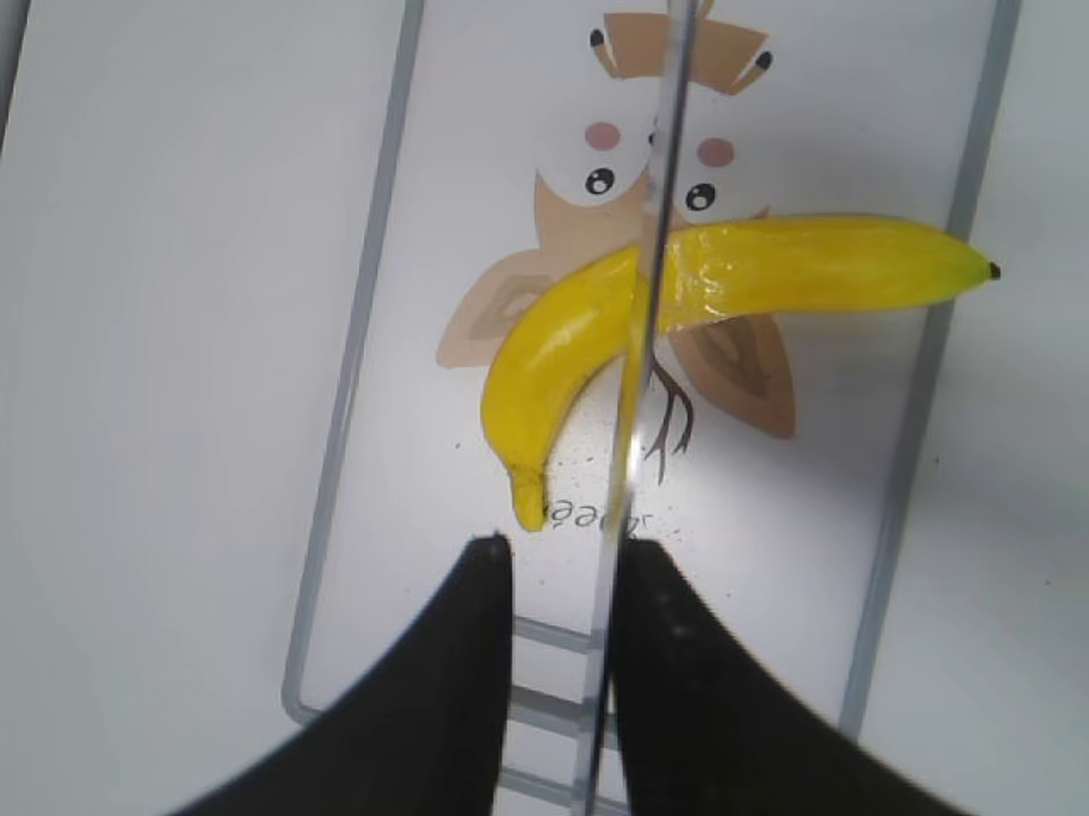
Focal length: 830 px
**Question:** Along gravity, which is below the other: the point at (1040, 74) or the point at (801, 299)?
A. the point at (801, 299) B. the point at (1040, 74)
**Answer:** B.

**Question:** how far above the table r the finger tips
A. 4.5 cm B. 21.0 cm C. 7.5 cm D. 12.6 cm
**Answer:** B.

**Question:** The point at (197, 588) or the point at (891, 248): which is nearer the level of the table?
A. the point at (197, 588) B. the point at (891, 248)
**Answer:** A.

